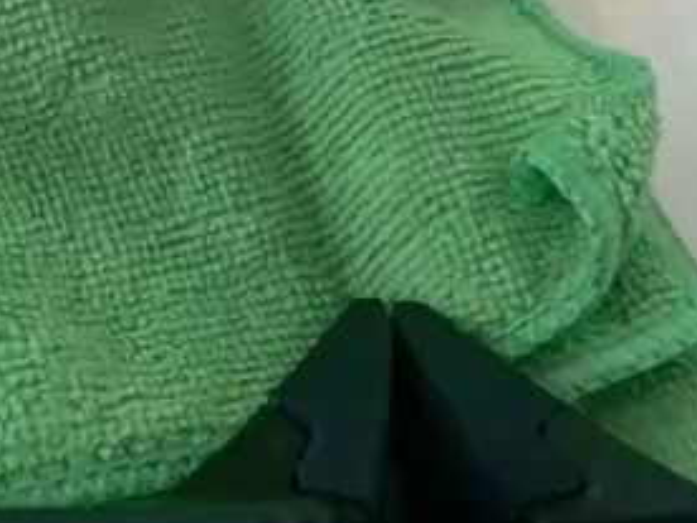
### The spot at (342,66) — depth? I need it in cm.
11.5 centimetres

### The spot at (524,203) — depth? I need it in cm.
10.9 centimetres

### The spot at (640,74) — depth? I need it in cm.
11.9 centimetres

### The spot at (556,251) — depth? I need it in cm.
10.7 centimetres

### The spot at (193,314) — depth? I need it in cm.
10.7 centimetres

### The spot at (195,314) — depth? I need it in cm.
10.7 centimetres

